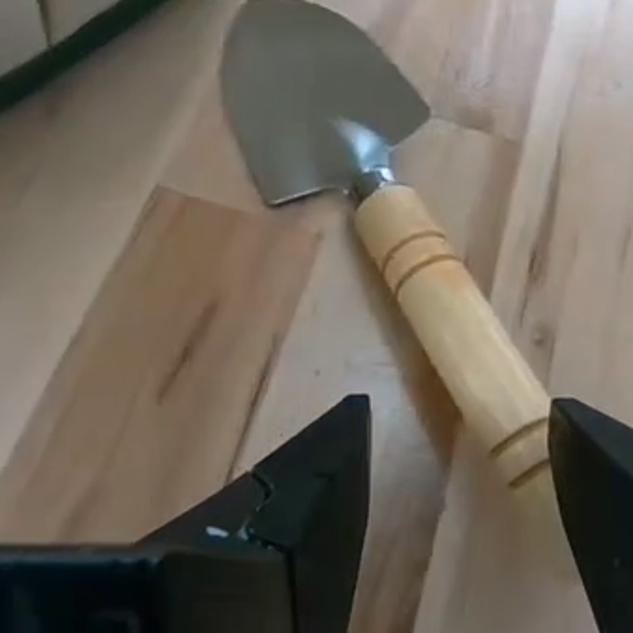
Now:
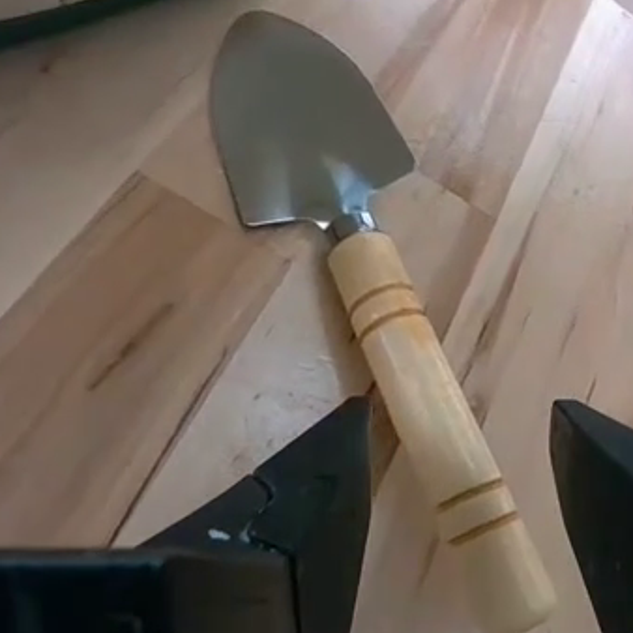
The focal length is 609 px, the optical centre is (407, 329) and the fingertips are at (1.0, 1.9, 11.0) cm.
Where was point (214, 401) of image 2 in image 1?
[276, 387]
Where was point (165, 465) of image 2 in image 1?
[243, 458]
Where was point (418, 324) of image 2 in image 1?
[449, 270]
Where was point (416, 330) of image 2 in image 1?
[448, 276]
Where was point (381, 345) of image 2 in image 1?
[413, 299]
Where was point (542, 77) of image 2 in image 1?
out of view
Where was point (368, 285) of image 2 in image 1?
[391, 240]
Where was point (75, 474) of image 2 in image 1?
[163, 479]
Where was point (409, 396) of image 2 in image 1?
[447, 345]
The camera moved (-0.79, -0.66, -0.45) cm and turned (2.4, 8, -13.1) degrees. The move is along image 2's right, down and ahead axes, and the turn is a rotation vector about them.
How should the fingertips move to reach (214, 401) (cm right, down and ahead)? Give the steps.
Match in image 1: (276, 387)
Lens distortion: small
Corrected for the turn = (276, 387) rotated by (-2.4, -8, 13.1) degrees = (170, 373)
Shift in x = 170 - 214 = -44 px
Pixels from centre = 170 - 407 = -237 px
Depth = (focal length * move right - pixels from centre * move ahead) / shift = (609 * (-0.79) - (-237) * (-0.45)) / (-44) = (-481.11 - 106.65) / (-44) = -587.76 / (-44) = 13.4 cm
Right of the camera = (x - centre x) * depth / focal length = (214 - 407) * 13.4 / 609 = -4.2 cm
Down from the camera = (y - centre y) * depth / focal length = (401 - 329) * 13.4 / 609 = 1.6 cm
From the fingertips = (right, down, depth) - fingertips = (-4.2, 1.6, 13.4) - (1.0, 1.9, 11.0) = (-5.2, -0.3, 2.4) cm
Would the fingertips close on that exact spot? no
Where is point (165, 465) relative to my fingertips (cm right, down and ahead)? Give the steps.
Match in image 1: (243, 458)
Lens distortion: small
Corrected for the turn = (243, 458) rotated by (-2.4, -8, 13.1) degrees = (116, 439)
Shift in x = 116 - 165 = -49 px
Pixels from centre = 116 - 407 = -291 px
Depth = (focal length * move right - pixels from centre * move ahead) / shift = (609 * (-0.79) - (-291) * (-0.45)) / (-49) = (-481.11 - 130.95) / (-49) = -612.06 / (-49) = 12.5 cm
Right of the camera = (x - centre x) * depth / focal length = (165 - 407) * 12.5 / 609 = -5.0 cm
Down from the camera = (y - centre y) * depth / focal length = (465 - 329) * 12.5 / 609 = 2.8 cm
From the fingertips = (right, down, depth) - fingertips = (-5.0, 2.8, 12.5) - (1.0, 1.9, 11.0) = (-6.0, 0.9, 1.5) cm
Would the fingertips close on that exact spot? no
